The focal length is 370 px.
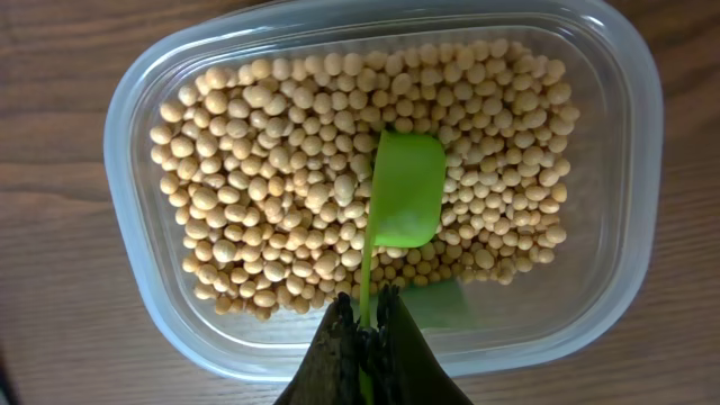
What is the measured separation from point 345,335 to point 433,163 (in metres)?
0.07

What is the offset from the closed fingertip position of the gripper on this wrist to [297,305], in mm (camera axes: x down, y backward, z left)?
(4, -41, 22)

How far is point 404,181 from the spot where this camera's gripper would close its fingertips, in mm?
51

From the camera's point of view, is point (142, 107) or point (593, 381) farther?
point (593, 381)

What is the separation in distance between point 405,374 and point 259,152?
8.5 cm

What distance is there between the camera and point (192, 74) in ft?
0.36

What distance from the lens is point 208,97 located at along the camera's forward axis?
0.11 m

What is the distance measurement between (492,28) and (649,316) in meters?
0.18

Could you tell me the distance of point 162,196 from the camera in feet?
0.38

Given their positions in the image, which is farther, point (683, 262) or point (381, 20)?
point (683, 262)

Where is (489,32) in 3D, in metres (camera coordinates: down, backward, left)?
(-0.054, -0.117, -0.043)

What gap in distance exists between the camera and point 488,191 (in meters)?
0.13

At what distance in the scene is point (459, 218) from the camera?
140 millimetres

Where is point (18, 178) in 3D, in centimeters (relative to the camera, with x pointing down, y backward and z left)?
(-1.1, -18.7, 17.4)

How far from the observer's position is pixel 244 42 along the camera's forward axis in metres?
0.11

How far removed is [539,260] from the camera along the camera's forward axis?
0.14 m

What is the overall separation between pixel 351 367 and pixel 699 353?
0.24 metres

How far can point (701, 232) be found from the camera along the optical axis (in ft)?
0.60

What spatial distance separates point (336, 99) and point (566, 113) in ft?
0.25

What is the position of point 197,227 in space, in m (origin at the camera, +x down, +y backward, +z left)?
(0.009, -0.120, 0.053)

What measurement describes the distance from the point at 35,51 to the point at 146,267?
13.7cm

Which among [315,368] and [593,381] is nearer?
[315,368]

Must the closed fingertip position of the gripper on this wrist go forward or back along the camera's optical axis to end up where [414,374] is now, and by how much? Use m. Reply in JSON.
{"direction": "back", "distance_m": 0.037}

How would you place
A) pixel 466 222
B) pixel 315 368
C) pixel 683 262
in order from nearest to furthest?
pixel 315 368 → pixel 466 222 → pixel 683 262

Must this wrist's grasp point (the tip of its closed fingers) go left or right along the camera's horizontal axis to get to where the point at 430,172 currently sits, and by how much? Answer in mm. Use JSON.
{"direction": "right", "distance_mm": 25}

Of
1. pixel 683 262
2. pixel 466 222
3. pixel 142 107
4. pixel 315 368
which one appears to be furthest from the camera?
pixel 683 262

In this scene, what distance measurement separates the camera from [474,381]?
209 millimetres
